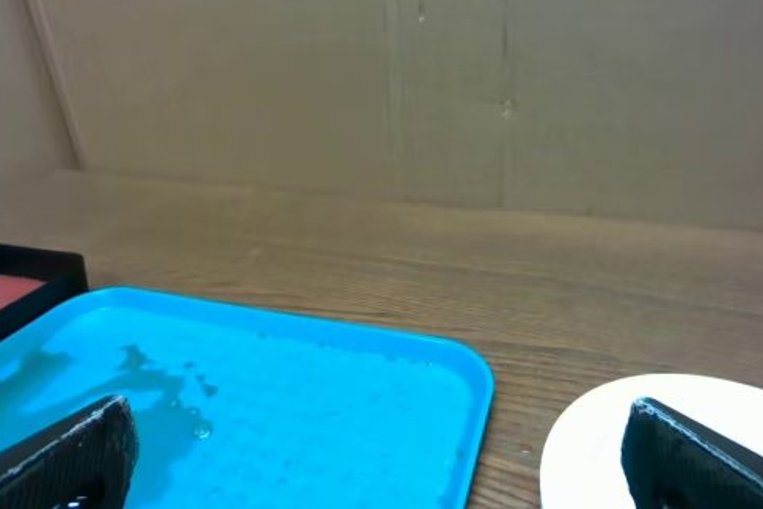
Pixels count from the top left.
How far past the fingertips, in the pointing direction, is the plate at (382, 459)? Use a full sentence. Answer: Along where the gripper points, the separation between its tips and the plate at (382, 459) is 15.2 cm.
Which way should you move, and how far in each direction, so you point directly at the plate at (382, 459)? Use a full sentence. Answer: Depth aside, aligning with the plate at (382, 459) needs a move of 0.2 cm right and 17.9 cm down.
